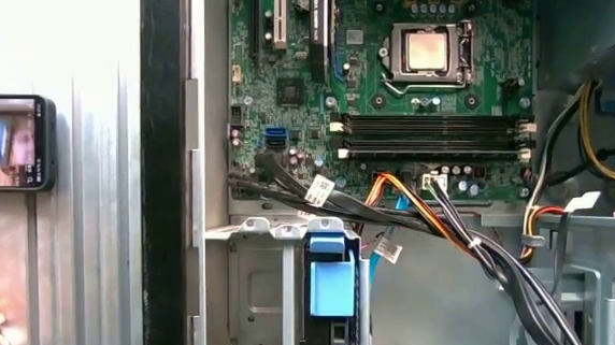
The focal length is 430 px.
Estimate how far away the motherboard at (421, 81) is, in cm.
34.5
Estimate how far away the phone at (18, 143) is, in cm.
35.2
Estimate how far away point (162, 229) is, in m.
0.185
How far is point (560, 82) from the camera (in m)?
0.330
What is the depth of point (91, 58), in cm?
35.4
